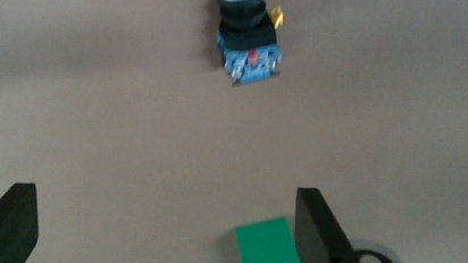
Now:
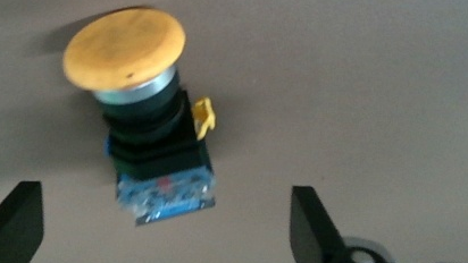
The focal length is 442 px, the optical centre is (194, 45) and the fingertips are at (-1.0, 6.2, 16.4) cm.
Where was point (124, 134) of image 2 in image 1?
[232, 21]
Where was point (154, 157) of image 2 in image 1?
[248, 36]
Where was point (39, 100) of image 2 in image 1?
[175, 11]
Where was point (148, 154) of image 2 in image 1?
[244, 34]
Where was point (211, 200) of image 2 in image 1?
[277, 72]
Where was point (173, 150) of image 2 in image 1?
[259, 32]
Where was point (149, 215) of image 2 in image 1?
[241, 79]
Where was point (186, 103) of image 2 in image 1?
[265, 10]
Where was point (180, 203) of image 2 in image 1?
[259, 72]
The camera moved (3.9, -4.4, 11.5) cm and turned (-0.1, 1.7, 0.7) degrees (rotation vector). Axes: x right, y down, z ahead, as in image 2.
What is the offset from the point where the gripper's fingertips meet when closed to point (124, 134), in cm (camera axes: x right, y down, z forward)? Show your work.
In image 1: (232, 21)
Lens distortion: small
Corrected for the turn = (232, 21) rotated by (0.1, -1.7, -0.7) degrees = (219, 20)
Shift in y = 20 − 134 = -114 px
Pixels from centre = 20 − 45 = -25 px
Depth = (focal length × move down − pixels from centre × move ahead) ÷ shift = (442 × (-4.4) − (-25) × 11.5) ÷ (-114) = (-1944.8 − (-287.5)) ÷ (-114) = -1657.3 ÷ (-114) = 14.5 cm
Right of the camera = (x − centre x) × depth ÷ focal length = (124 − 194) × 14.5 ÷ 442 = -2.3 cm
Down from the camera = (y − centre y) × depth ÷ focal length = (134 − 45) × 14.5 ÷ 442 = 2.9 cm
Offset = (right, down, depth) − fingertips = (-2.3, 2.9, 14.5) − (-1.0, 6.2, 16.4) = (-1.3, -3.3, -1.9) cm
Would closing now pinch that exact spot? no
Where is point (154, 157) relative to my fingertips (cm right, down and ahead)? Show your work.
In image 1: (248, 36)
Lens distortion: small
Corrected for the turn = (248, 36) rotated by (0.1, -1.7, -0.7) degrees = (235, 35)
Shift in y = 35 − 157 = -122 px
Pixels from centre = 35 − 45 = -10 px
Depth = (focal length × move down − pixels from centre × move ahead) ÷ shift = (442 × (-4.4) − (-10) × 11.5) ÷ (-122) = (-1944.8 − (-115)) ÷ (-122) = -1829.8 ÷ (-122) = 15.0 cm
Right of the camera = (x − centre x) × depth ÷ focal length = (154 − 194) × 15.0 ÷ 442 = -1.4 cm
Down from the camera = (y − centre y) × depth ÷ focal length = (157 − 45) × 15.0 ÷ 442 = 3.8 cm
Offset = (right, down, depth) − fingertips = (-1.4, 3.8, 15.0) − (-1.0, 6.2, 16.4) = (-0.4, -2.4, -1.4) cm
Would closing now pinch that exact spot? no
